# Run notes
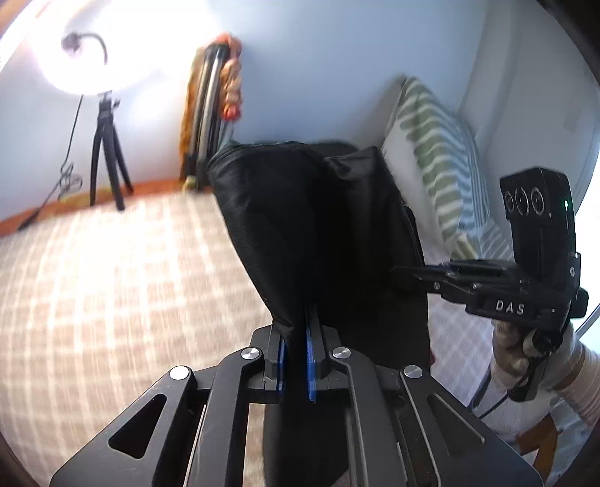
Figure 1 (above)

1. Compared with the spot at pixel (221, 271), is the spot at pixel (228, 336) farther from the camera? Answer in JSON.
{"answer": false}
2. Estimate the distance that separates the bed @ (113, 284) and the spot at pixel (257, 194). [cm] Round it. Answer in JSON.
{"answer_cm": 27}
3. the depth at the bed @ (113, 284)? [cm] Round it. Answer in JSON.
{"answer_cm": 23}
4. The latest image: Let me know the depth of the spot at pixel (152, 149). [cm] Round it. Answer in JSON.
{"answer_cm": 38}
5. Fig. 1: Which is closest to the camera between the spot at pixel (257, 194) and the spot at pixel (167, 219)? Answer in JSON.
{"answer": "spot at pixel (257, 194)"}
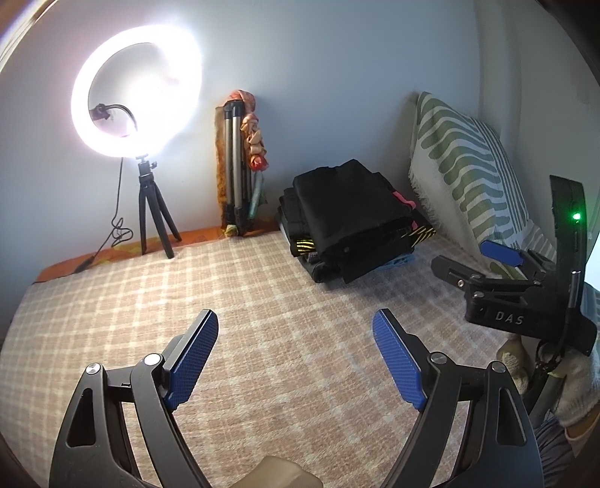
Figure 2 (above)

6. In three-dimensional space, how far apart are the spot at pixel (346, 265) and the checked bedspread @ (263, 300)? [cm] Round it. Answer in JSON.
{"answer_cm": 14}
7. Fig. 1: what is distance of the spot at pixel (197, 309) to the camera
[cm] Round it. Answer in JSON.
{"answer_cm": 25}
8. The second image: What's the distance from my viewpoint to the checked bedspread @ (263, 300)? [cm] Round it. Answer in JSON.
{"answer_cm": 36}
